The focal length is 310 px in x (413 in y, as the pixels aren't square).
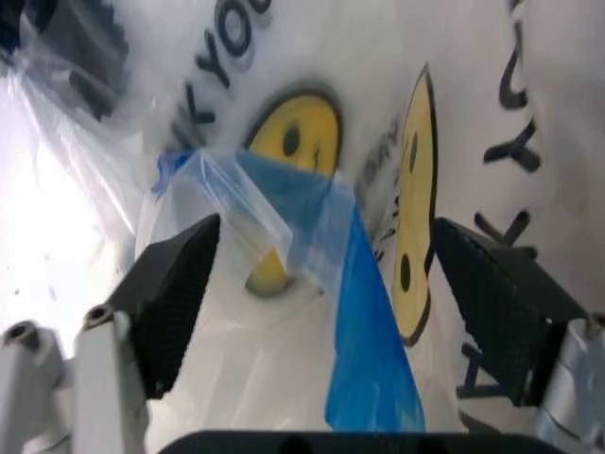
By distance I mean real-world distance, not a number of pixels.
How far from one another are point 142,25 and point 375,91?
0.168 m

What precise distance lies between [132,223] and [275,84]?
116 mm

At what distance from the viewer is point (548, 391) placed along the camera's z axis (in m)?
0.079

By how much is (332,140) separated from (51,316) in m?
0.219

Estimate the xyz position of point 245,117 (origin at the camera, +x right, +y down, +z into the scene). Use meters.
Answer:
(-0.039, -0.059, 0.215)

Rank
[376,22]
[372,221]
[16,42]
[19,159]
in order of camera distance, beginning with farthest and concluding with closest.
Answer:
[372,221], [376,22], [19,159], [16,42]

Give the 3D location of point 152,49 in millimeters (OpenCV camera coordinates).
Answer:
(-89, -81, 181)

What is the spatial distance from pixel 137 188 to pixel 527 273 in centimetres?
19.4

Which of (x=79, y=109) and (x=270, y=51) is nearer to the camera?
(x=79, y=109)

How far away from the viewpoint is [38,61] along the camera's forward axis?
151 millimetres

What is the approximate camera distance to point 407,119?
26.6 centimetres

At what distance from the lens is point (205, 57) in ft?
0.634

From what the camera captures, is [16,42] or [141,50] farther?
[141,50]

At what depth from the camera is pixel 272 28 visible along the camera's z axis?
20.1 centimetres

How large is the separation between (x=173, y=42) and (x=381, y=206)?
0.652ft

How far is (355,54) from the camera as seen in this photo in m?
0.229

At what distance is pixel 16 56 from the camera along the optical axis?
0.482ft

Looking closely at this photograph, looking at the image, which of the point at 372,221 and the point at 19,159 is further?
the point at 372,221

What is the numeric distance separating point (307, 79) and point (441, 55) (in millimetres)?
121

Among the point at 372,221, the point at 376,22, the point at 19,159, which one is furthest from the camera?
the point at 372,221

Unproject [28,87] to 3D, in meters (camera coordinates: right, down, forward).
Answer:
(-0.141, -0.055, 0.157)

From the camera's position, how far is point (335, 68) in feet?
0.745

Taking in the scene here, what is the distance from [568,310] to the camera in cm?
7.9
